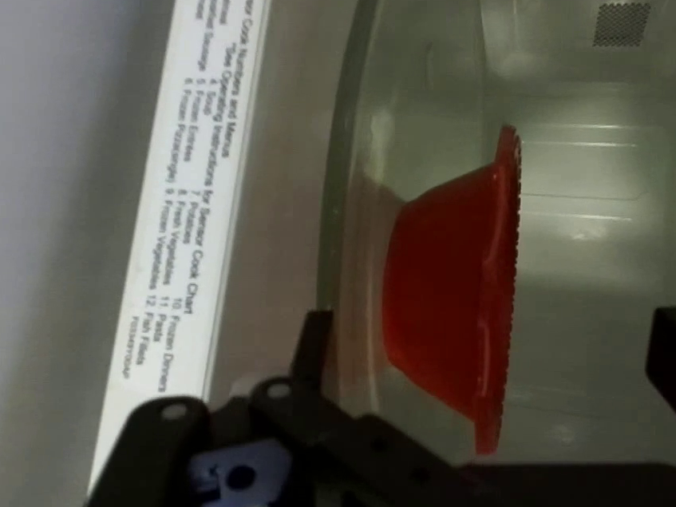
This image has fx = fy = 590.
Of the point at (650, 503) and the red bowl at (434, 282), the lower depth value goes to the point at (650, 503).
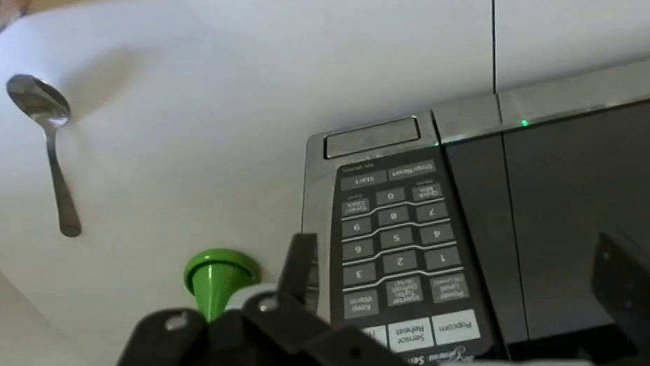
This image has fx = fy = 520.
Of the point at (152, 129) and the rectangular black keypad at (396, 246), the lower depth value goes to the rectangular black keypad at (396, 246).
